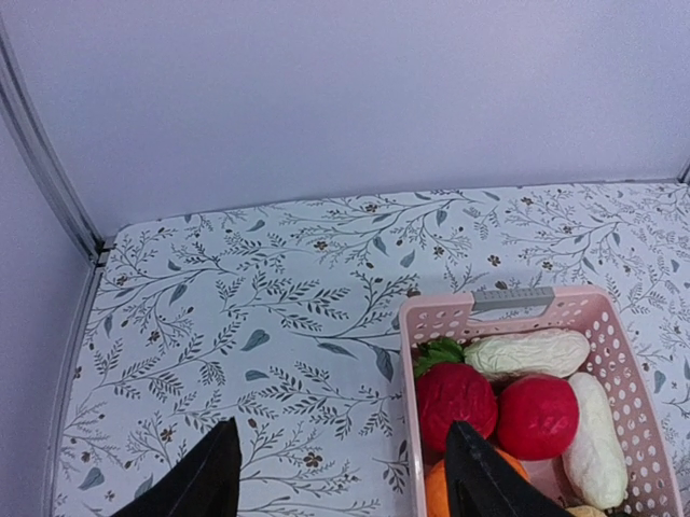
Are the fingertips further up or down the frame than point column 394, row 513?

Up.

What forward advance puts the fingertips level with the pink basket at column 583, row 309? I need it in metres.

0.186m.

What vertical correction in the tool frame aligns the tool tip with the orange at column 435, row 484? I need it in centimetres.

Down 15.4cm.

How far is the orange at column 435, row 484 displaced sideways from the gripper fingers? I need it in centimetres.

Right 6.5cm.

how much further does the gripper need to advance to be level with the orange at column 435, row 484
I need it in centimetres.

6.6cm.

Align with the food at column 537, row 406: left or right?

Right.

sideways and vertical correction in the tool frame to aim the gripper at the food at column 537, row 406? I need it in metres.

Right 0.146m; down 0.116m.

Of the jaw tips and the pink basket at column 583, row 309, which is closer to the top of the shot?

The pink basket at column 583, row 309.

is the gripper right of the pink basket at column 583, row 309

No.

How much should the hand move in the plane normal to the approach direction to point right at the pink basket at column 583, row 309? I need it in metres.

Right 0.233m; down 0.091m.

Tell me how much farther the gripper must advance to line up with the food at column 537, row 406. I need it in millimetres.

99mm.

